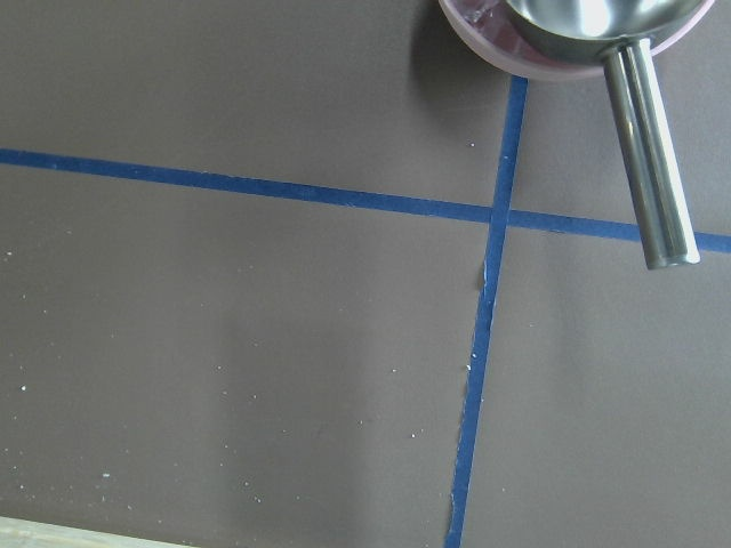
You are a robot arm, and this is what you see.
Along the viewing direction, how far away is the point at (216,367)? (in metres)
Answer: about 0.343 metres
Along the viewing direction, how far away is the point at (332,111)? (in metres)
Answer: about 0.330 metres
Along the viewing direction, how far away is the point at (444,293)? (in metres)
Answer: about 0.330 metres
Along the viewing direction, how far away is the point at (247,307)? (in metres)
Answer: about 0.340 metres
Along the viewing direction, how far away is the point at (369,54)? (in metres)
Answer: about 0.327 metres
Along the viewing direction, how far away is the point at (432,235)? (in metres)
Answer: about 0.329 metres
